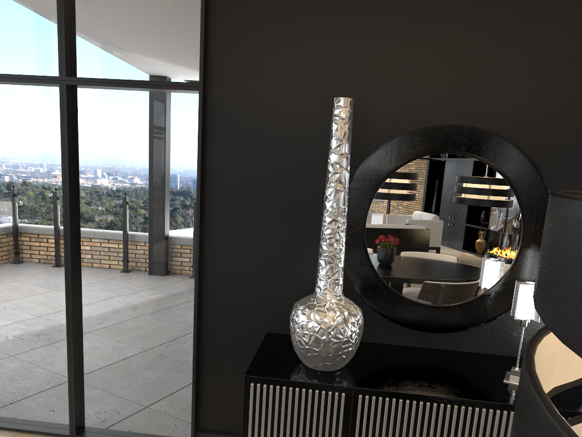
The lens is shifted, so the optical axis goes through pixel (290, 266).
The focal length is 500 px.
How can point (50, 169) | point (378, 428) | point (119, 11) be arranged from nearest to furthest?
point (378, 428) → point (119, 11) → point (50, 169)

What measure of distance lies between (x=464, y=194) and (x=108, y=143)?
73.6 inches

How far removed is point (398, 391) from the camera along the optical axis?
2.14 meters

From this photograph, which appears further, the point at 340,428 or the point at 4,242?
the point at 4,242

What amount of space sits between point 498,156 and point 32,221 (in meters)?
2.50

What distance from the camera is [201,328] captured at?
2825mm

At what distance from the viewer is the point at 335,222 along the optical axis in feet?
7.22

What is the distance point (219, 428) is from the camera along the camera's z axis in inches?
115

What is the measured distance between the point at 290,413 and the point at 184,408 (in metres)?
0.97

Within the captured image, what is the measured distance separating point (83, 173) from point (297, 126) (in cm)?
119

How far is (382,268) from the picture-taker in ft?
8.60

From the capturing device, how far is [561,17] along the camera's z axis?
2318mm

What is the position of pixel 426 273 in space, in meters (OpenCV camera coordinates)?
(0.70, 0.04, 2.60)

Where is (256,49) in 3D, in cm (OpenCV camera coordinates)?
(-17, -108, 250)

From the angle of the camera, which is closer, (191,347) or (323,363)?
(323,363)

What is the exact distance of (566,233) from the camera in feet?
0.75

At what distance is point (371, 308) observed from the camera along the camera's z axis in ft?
8.73

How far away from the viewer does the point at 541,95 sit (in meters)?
2.39

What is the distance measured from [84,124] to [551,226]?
9.21ft

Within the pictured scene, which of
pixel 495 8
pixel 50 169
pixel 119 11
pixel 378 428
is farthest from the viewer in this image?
pixel 50 169

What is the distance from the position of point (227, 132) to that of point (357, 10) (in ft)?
2.84

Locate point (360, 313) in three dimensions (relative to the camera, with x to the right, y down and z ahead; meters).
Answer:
(0.31, 0.21, 2.27)

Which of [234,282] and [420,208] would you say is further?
[234,282]
